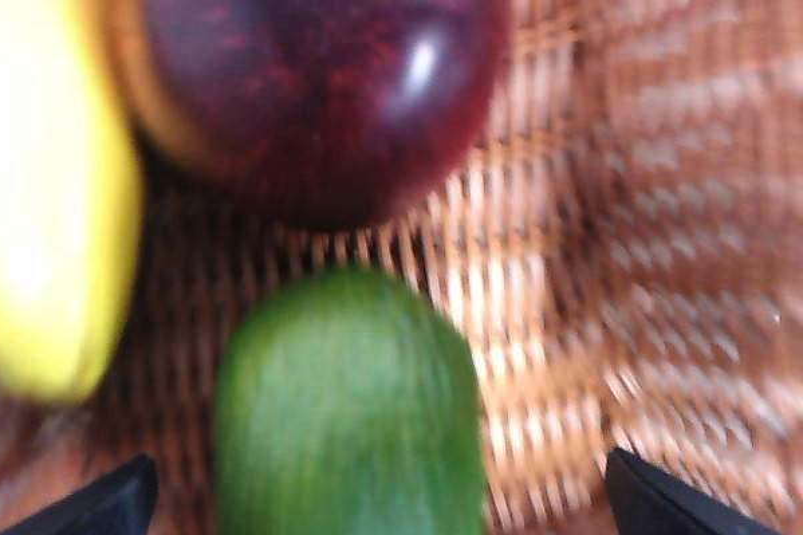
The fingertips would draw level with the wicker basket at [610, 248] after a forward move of 0.04 m.
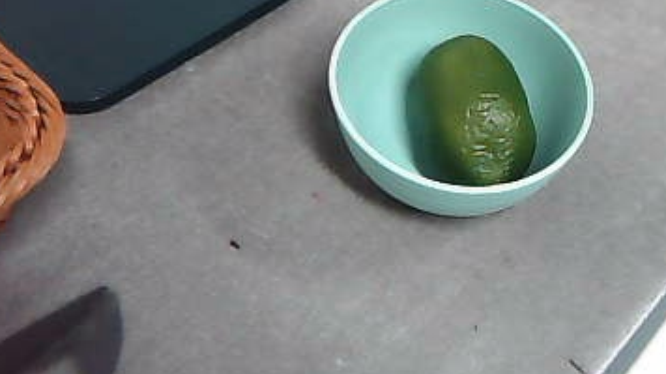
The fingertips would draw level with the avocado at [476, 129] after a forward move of 0.25 m.
